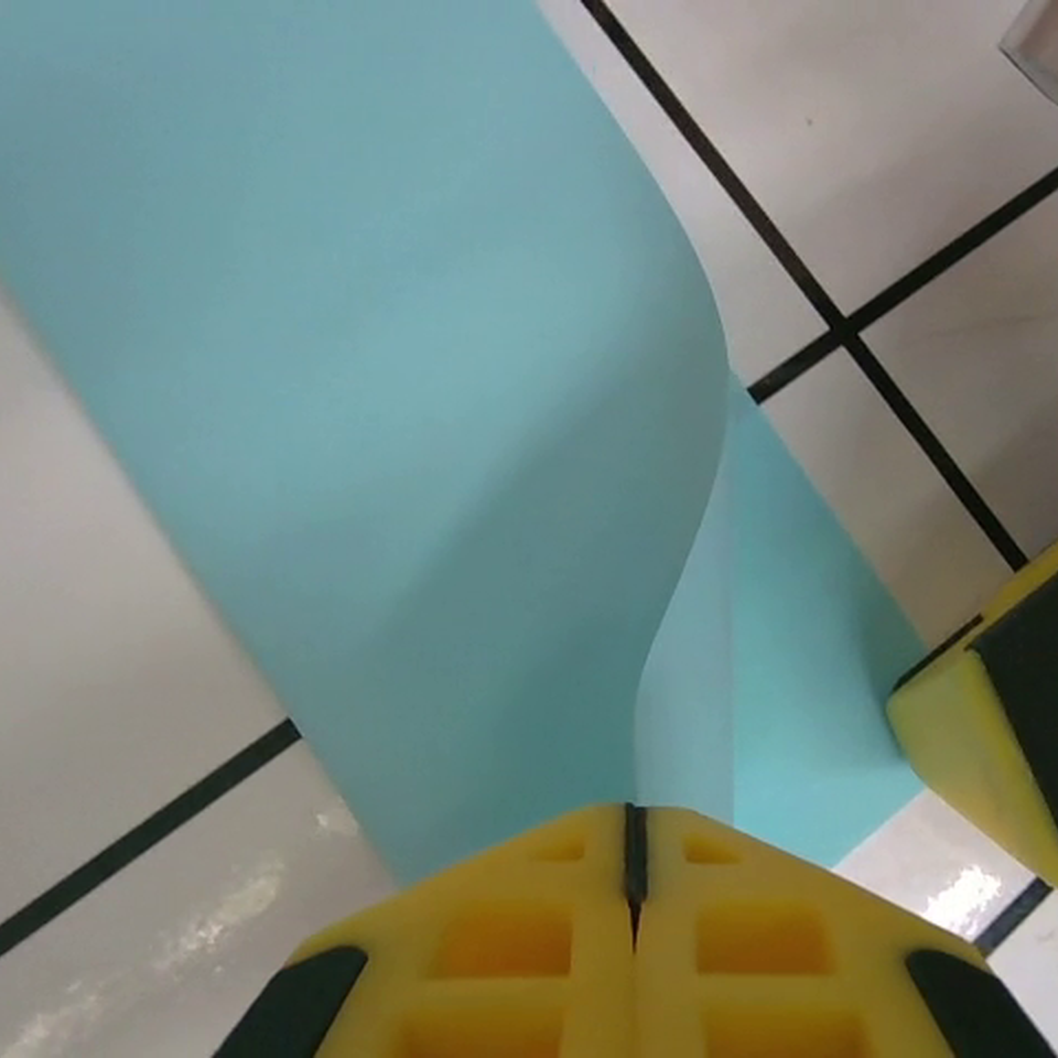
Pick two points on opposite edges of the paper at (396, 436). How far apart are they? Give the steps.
Real size: about 10.3 cm
Endpoints: (191, 572), (689, 243)
Size in the image = sqrt((689 - 191)^2 + (572 - 243)^2) = 597 px
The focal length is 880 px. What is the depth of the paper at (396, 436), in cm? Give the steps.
Depth = focal length * real size / size in the image = 880 * 10.3 / 597 = 15.2 cm
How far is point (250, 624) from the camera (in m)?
0.14
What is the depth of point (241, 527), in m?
0.14
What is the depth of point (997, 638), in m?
0.11
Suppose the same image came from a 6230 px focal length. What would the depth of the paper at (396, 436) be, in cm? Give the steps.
Depth = focal length * real size / size in the image = 6230 * 10.3 / 597 = 107.5 cm
